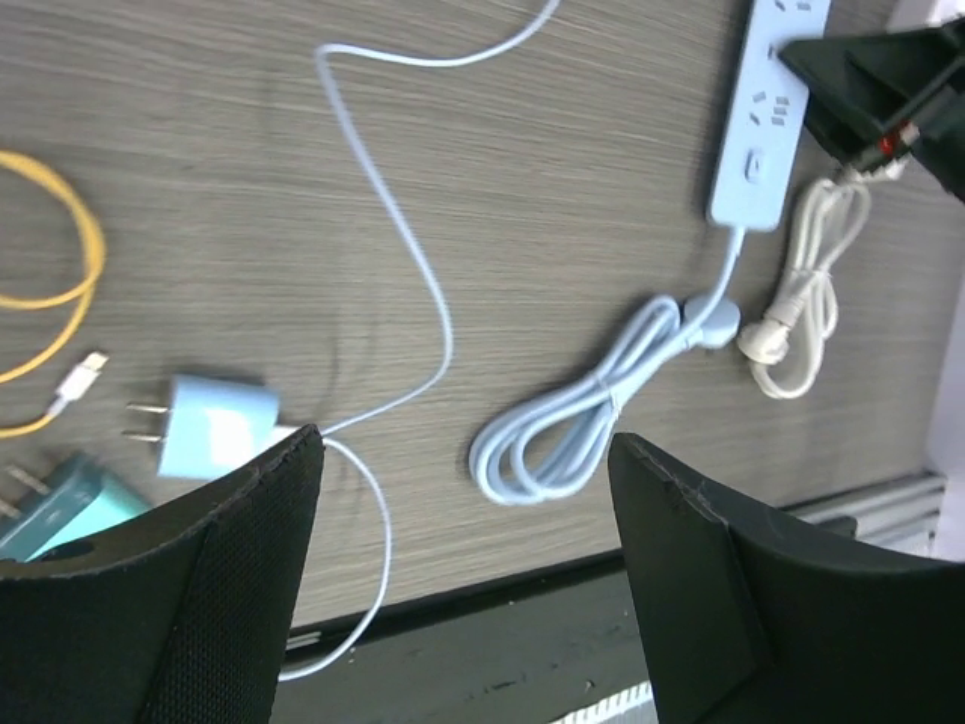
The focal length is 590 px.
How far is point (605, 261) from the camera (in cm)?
37.2
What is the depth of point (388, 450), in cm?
32.0
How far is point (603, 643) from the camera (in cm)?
44.0
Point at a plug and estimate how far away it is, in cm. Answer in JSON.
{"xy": [219, 423], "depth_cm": 24.7}
